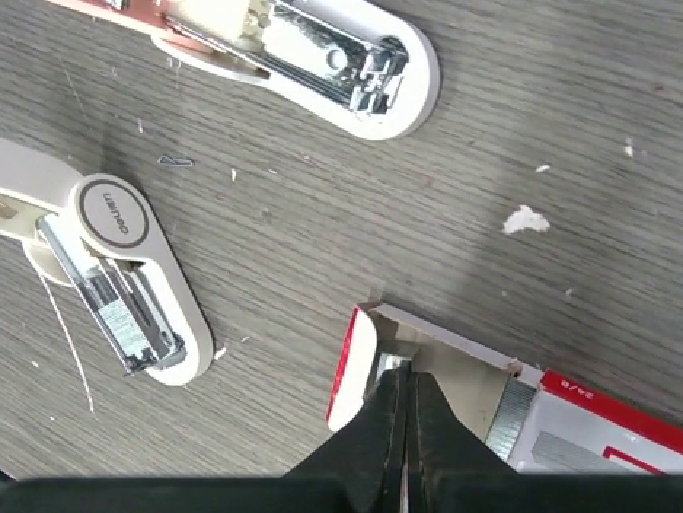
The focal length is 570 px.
Operator: From the camera, how far is the silvery strip @ [510, 418]? No need to be exact.
Robot: Maybe 141mm.
Operator: If I wanted my jaws lined up with the silvery strip @ [510, 418], how far would I slide sideways? No need to be exact.
Robot: Maybe 25mm to the right.
